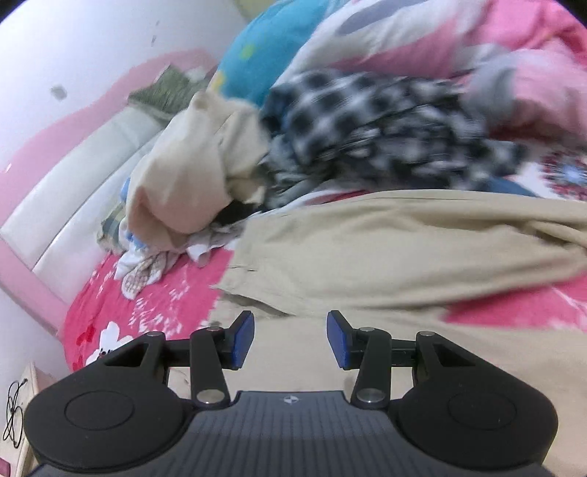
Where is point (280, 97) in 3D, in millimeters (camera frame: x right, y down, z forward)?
(-22, -280, 442)

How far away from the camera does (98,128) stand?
0.793m

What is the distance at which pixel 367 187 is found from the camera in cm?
45.0

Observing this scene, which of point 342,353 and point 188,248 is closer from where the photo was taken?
point 342,353

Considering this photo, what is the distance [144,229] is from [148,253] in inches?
3.14

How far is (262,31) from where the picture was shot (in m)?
0.535

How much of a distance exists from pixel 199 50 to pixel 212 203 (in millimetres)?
1358

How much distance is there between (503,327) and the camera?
0.663 ft

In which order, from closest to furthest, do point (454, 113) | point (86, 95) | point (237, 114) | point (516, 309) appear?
point (516, 309) < point (454, 113) < point (237, 114) < point (86, 95)

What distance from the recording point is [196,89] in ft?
3.178

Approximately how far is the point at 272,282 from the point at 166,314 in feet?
0.766

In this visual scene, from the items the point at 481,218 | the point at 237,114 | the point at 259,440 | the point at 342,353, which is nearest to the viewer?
the point at 259,440

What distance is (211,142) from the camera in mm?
423

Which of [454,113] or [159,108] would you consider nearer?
[454,113]

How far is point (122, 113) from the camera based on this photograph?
86.5 centimetres

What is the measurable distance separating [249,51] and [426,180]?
0.553 metres

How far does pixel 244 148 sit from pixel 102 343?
51.5 centimetres

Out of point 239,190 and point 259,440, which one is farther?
point 239,190

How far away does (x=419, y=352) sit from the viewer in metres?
0.081

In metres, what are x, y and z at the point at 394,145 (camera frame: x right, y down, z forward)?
(0.147, -0.154, 0.356)

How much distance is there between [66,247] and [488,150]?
1133 mm

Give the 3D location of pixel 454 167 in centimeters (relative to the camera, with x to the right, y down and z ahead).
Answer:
(24.4, -12.7, 34.7)

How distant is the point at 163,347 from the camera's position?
0.084 meters
